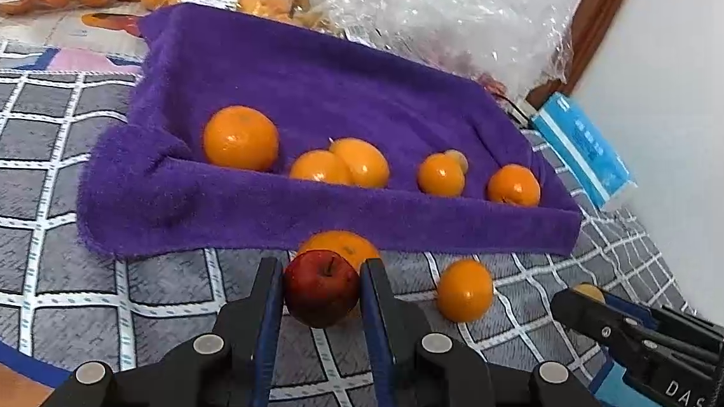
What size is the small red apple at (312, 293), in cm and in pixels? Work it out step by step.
Physical size ≈ 2.4 cm
Edges: (291, 314), (346, 260)
Apparent size = sqrt((346 - 291)^2 + (314 - 260)^2) = 77 px
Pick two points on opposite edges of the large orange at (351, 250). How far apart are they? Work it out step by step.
Physical size ≈ 3.0 cm
Edges: (309, 237), (376, 258)
Apparent size = sqrt((376 - 309)^2 + (258 - 237)^2) = 70 px
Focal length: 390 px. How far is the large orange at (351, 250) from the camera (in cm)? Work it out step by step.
Depth = focal length * physical size / apparent size = 390 * 3.0 / 70 = 16.7 cm
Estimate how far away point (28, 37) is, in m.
0.235
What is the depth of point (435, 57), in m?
0.418
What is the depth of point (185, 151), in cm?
16.3
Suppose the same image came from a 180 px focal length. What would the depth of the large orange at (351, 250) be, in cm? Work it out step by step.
Depth = focal length * physical size / apparent size = 180 * 3.0 / 70 = 7.7 cm
